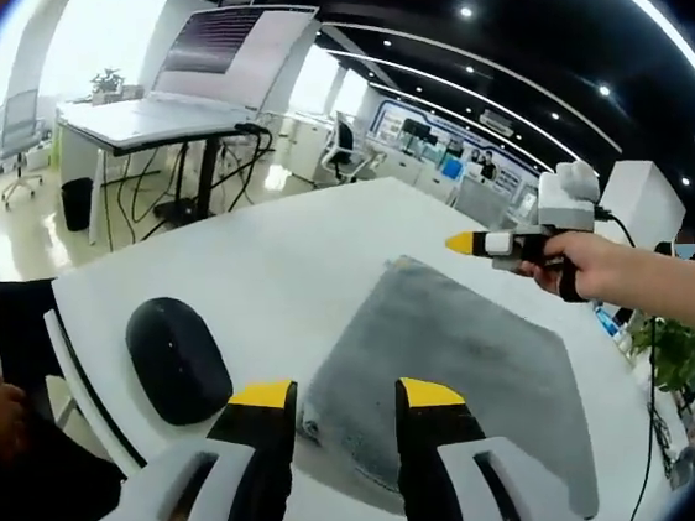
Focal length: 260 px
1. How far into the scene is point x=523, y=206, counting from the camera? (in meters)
3.294 meters.
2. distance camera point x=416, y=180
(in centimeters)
267.6 centimeters.
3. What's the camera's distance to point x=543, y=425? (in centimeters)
18.8 centimeters.
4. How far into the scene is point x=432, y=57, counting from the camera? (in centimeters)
357.7 centimeters.
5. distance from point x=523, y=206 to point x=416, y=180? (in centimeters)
204.7 centimeters.
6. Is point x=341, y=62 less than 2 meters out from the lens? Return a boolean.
False
